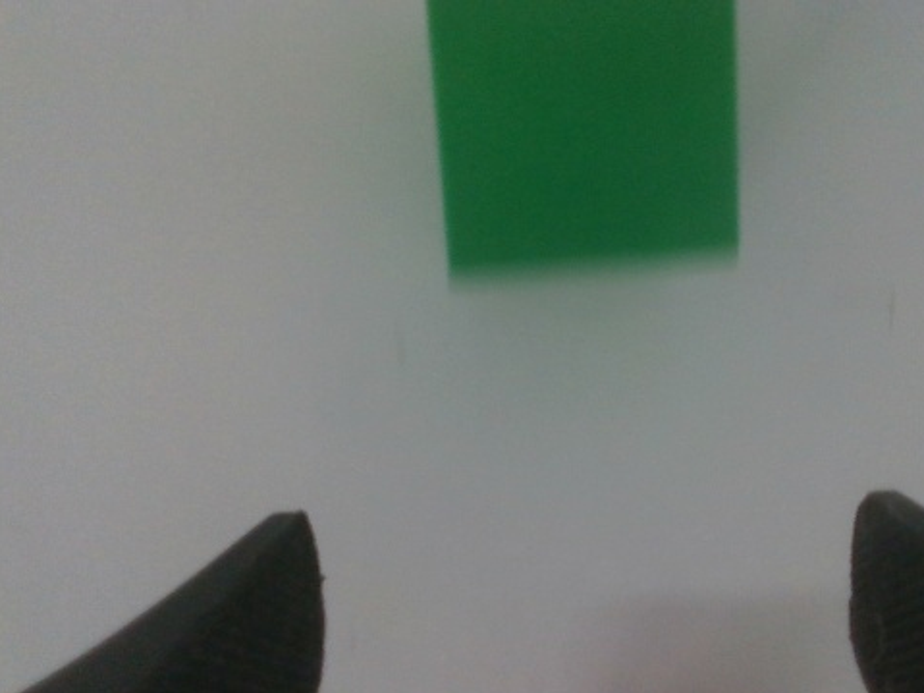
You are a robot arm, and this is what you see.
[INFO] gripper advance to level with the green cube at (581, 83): 5.9 centimetres.
